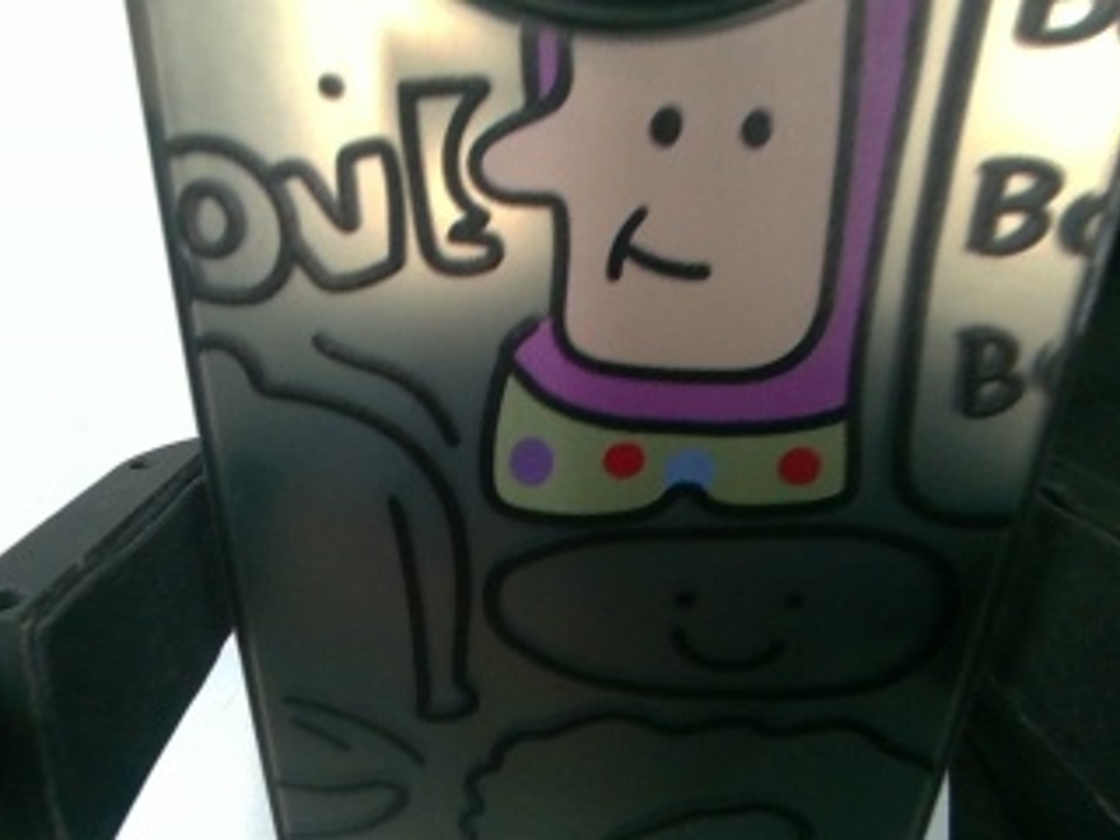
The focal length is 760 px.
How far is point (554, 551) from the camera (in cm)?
6.6
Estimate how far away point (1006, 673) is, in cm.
7.1
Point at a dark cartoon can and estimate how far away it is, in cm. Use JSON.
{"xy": [603, 435], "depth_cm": 6.2}
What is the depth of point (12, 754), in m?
0.054
